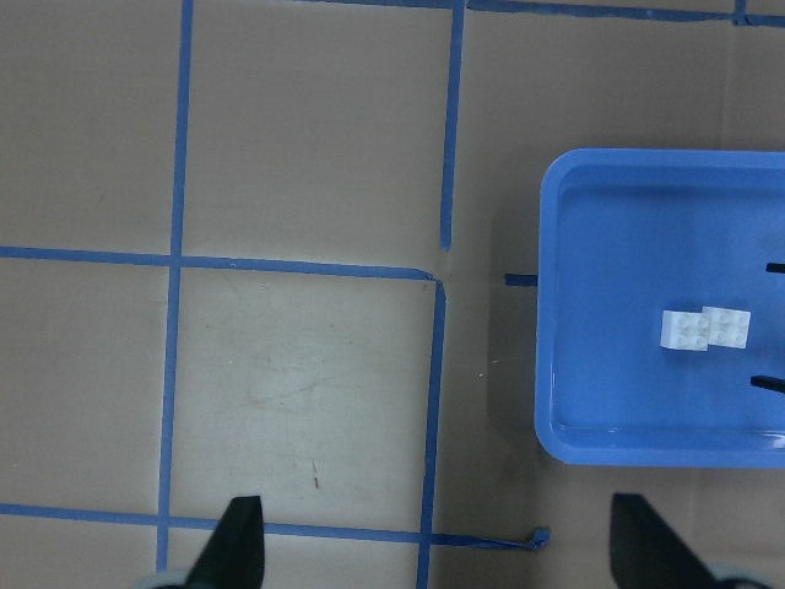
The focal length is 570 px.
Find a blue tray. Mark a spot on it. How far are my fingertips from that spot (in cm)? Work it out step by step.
Where the fingertips would meet: at (439, 500), depth ~ 16.0 cm
Blue tray: at (650, 232), depth ~ 50.5 cm
Ahead = object depth - fingertip depth = 50.5 - 16.0 = 34.5 cm
Right of the fingertips ~ 21.4 cm
Down from the fingertips ~ -11.5 cm
Straight-line distance = sqrt(ahead**2 + right**2 + down**2) = sqrt(34.5**2 + 21.4**2 + (-11.5)**2) = 42.2 cm
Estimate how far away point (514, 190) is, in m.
0.51
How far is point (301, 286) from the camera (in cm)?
51.6
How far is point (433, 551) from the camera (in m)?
0.52
